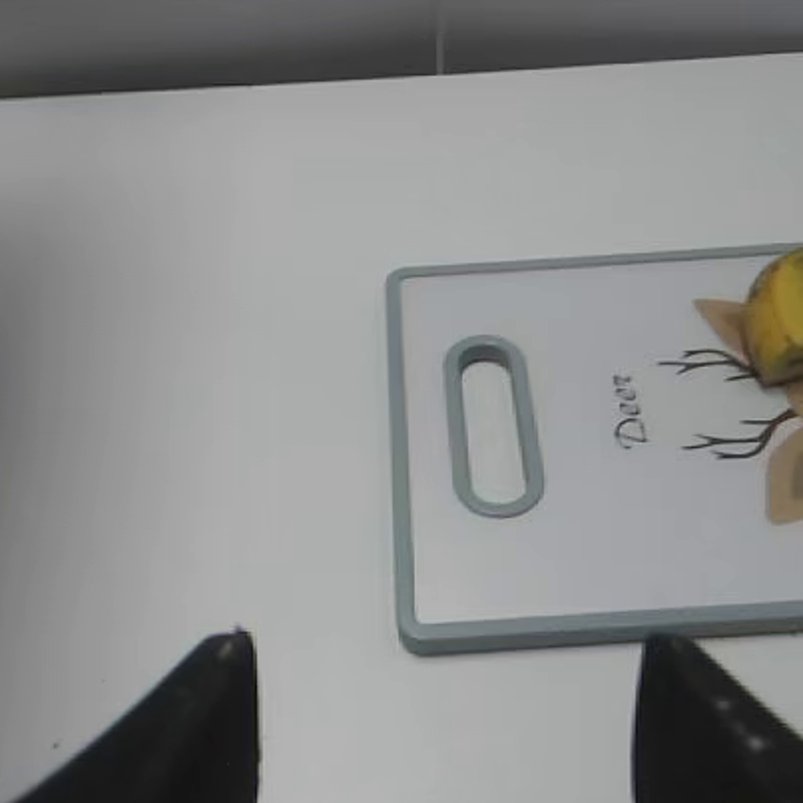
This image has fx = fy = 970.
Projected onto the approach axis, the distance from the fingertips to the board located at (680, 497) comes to 11.5 inches.
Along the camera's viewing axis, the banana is 17.5 inches out.
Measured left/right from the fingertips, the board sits 4.2 inches to the right.
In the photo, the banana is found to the right of the gripper.
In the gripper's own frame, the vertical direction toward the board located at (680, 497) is down.
